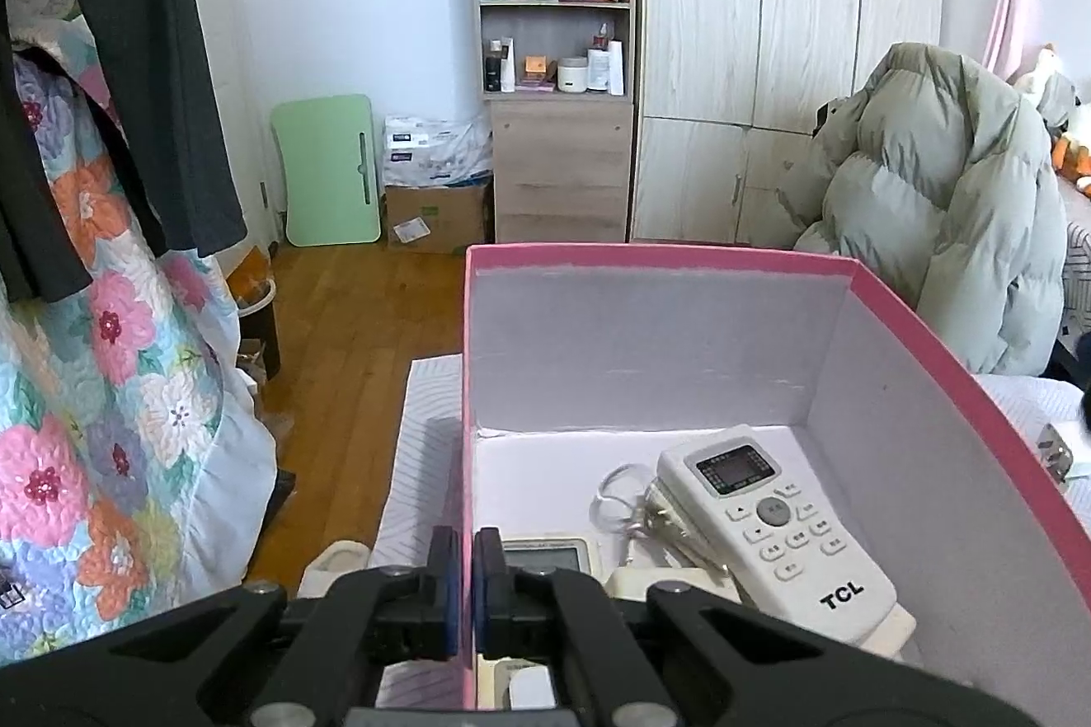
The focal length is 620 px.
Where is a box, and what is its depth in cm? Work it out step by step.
Pixel: (426, 218)
Edge pixels: (436, 187), (437, 253)
Span in the image = √((437 − 436)² + (253 − 187)²) = 66 px
Physical span ≈ 24.0 cm
Distance = focal length × physical span / span in the image = 620 × 24.0 / 66 = 225.5 cm
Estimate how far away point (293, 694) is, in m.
0.063
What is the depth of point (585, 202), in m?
1.929
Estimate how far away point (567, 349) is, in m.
0.298
